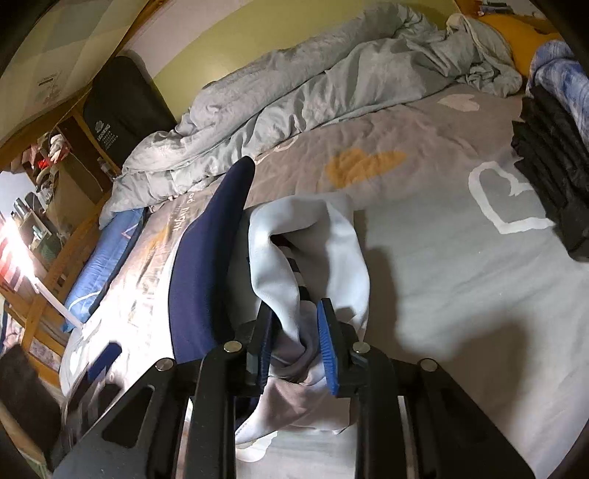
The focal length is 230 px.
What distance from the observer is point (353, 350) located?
0.247 ft

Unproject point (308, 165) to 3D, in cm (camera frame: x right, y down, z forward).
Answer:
(2.9, -15.3, 41.5)

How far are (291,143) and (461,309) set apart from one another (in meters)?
0.518

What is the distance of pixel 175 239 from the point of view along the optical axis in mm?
531

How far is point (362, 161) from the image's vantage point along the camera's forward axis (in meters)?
0.341

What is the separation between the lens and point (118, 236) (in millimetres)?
709

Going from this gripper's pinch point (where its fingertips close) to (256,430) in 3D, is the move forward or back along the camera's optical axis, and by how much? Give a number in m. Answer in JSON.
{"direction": "back", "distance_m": 0.042}

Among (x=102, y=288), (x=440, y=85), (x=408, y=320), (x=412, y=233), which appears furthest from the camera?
(x=102, y=288)

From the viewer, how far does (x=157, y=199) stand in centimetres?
81.1

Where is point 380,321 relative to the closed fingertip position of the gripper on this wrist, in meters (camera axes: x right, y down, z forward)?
(0.070, 0.025, 0.038)

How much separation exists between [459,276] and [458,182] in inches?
5.12

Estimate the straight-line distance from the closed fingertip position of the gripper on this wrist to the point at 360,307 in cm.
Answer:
4.0

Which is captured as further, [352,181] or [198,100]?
[198,100]

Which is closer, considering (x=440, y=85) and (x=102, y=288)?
(x=440, y=85)

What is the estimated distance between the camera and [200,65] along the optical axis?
692 mm

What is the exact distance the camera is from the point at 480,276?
139 mm

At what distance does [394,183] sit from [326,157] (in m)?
0.176

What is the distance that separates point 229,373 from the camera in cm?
6.6

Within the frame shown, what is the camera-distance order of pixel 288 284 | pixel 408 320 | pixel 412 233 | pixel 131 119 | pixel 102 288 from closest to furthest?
pixel 288 284, pixel 408 320, pixel 412 233, pixel 102 288, pixel 131 119

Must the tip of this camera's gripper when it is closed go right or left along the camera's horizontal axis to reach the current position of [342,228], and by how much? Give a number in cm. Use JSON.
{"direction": "right", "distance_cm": 3.3}

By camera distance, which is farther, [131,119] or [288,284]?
[131,119]

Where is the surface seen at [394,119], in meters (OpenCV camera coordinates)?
(0.212, -0.265, 0.390)

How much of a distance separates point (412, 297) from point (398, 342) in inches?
1.61

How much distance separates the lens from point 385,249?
0.212 meters

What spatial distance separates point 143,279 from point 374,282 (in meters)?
0.523

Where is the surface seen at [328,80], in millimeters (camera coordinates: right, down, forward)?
(88, -420, 457)

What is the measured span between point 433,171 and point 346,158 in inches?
6.57
